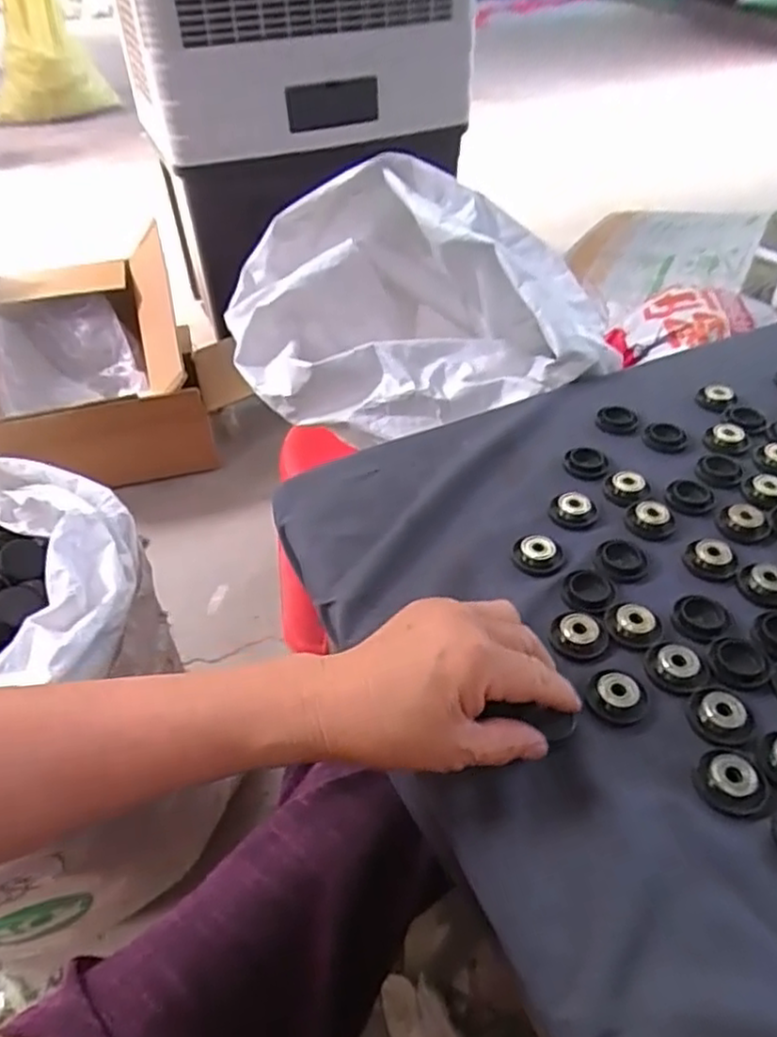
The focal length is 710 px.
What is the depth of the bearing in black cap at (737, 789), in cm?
34.8
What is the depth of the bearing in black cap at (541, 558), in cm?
46.4
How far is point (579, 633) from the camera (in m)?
0.405
